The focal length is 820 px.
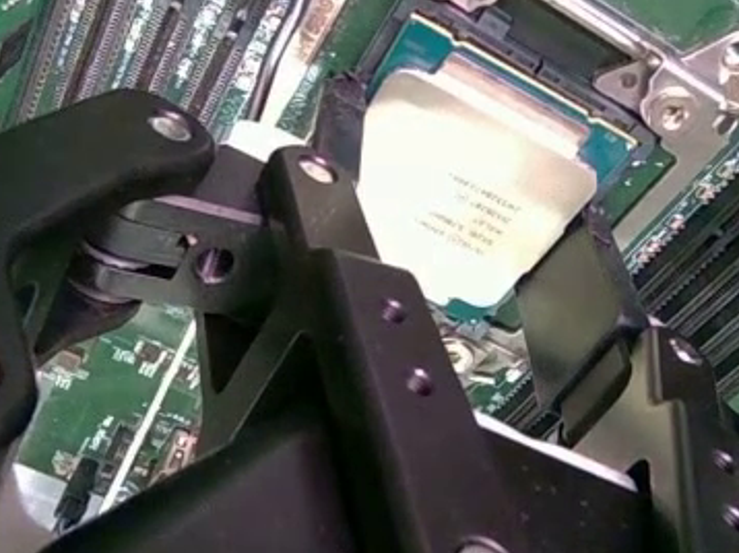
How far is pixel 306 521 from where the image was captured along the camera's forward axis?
0.230 ft

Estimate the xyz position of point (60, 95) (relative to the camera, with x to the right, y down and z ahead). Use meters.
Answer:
(-0.056, -0.033, 0.148)

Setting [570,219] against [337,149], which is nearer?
[337,149]

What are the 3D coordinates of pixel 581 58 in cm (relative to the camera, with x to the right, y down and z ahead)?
(3.6, -3.7, 13.5)

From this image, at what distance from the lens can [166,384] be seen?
201 mm

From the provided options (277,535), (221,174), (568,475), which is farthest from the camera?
(221,174)

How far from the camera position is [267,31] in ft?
0.452

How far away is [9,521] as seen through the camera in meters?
0.067

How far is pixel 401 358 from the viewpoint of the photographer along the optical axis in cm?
8.2

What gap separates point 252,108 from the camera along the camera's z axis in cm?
14.7

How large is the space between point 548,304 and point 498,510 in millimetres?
80

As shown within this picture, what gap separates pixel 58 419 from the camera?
0.215 meters

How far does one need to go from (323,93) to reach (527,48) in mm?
35

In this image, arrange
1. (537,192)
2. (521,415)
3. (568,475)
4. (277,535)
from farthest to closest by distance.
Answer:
(521,415) → (537,192) → (568,475) → (277,535)

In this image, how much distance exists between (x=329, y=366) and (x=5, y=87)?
0.091 meters

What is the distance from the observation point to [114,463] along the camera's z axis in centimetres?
22.3

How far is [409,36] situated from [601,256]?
1.94 inches

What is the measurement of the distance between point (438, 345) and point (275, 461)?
2.2 centimetres

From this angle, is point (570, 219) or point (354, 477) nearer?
point (354, 477)

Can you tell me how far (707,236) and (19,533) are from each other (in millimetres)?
130

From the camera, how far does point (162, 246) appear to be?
0.350ft

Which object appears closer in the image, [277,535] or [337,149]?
[277,535]

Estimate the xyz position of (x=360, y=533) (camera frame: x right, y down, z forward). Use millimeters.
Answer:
(-1, 22, 71)
